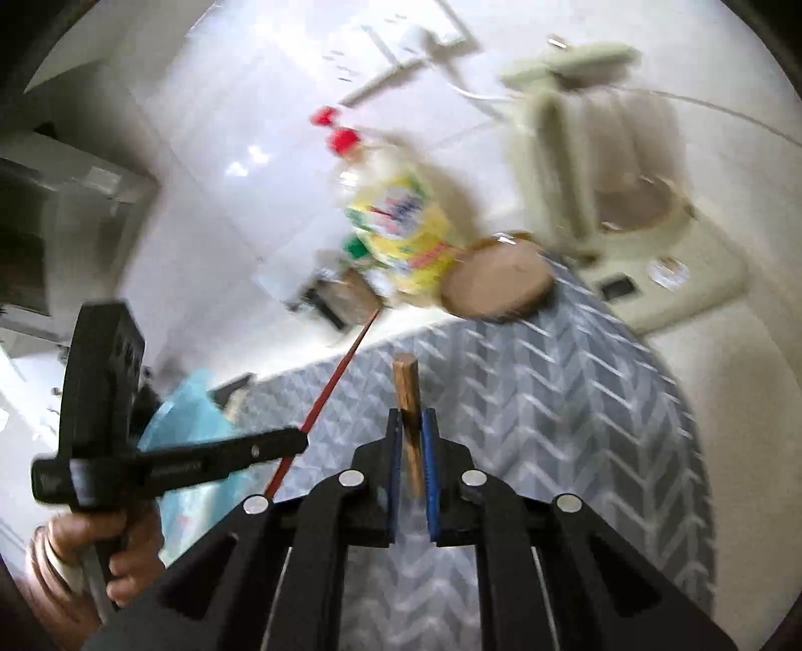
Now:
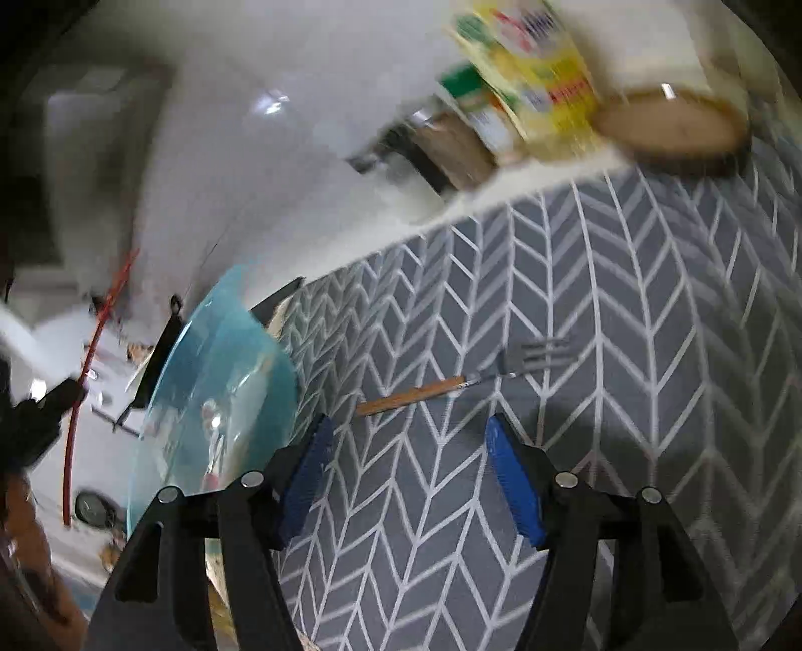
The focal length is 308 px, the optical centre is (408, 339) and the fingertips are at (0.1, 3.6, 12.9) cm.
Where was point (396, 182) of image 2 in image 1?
[313, 320]
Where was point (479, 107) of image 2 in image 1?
[369, 267]
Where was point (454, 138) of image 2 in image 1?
[352, 290]
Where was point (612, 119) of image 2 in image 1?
[455, 280]
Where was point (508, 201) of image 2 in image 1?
[389, 338]
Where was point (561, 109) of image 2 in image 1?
[421, 272]
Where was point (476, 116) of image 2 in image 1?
[368, 273]
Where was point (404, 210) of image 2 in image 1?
[320, 337]
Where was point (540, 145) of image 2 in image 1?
[410, 295]
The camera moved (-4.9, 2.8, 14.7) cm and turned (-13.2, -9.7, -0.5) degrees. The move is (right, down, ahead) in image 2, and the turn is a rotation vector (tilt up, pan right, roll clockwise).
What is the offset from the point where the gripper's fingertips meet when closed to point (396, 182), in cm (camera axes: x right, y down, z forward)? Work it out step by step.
Match in image 1: (313, 320)
Lens distortion: too large to triangulate
Depth ≈ 27.0 cm
Right of the camera ≈ -1.2 cm
Down from the camera ≈ -15.2 cm
Offset = (right, down, depth) - fingertips = (-1.2, -15.2, 27.0) - (0.1, 3.6, 12.9) = (-1.3, -18.8, 14.1) cm
Would the fingertips close on that exact spot? no
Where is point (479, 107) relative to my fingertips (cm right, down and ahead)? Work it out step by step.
Match in image 1: (369, 267)
Lens distortion: too large to triangulate
Depth ≈ 21.2 cm
Right of the camera ≈ 6.4 cm
Down from the camera ≈ -20.8 cm
Offset = (right, down, depth) - fingertips = (6.4, -20.8, 21.2) - (0.1, 3.6, 12.9) = (6.3, -24.4, 8.3) cm
Would the fingertips close on that exact spot? no
